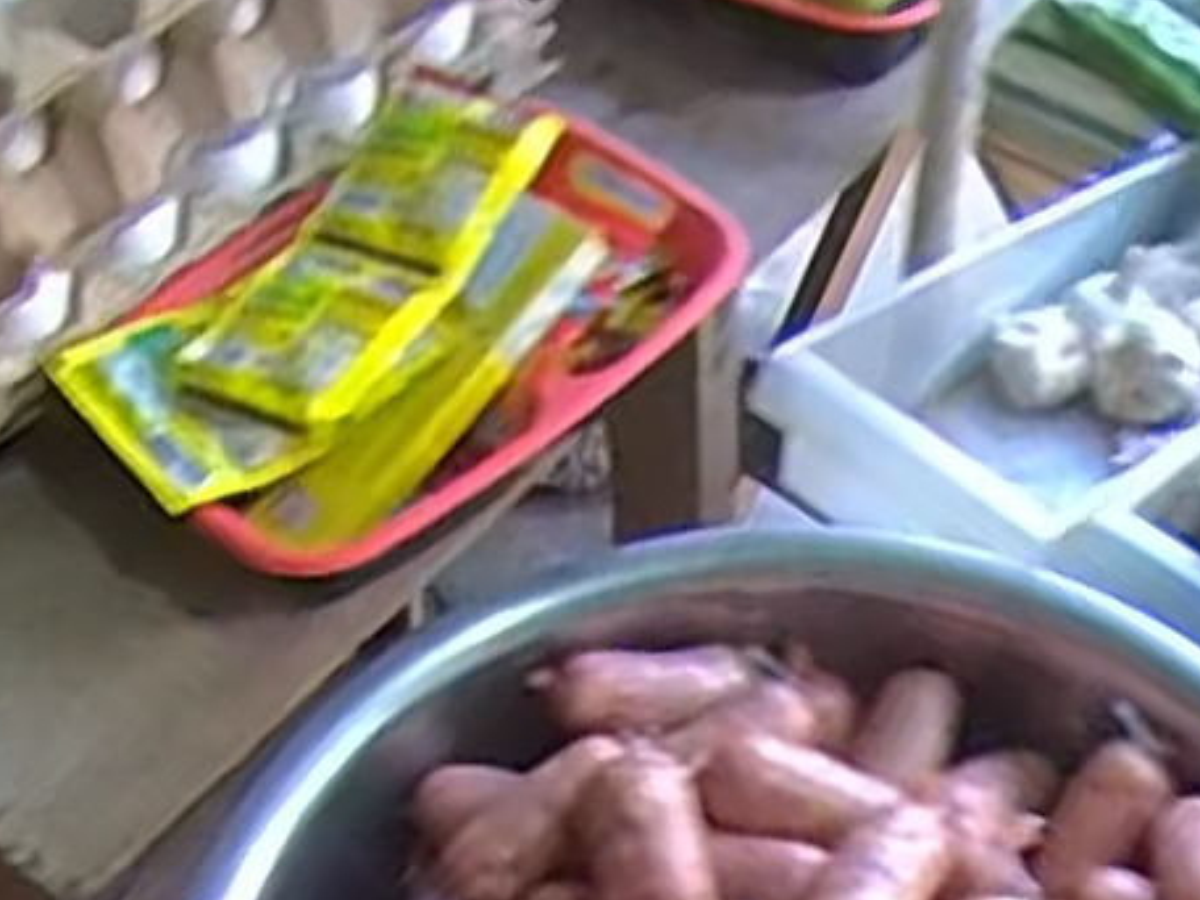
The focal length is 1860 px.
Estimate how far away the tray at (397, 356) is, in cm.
63.7
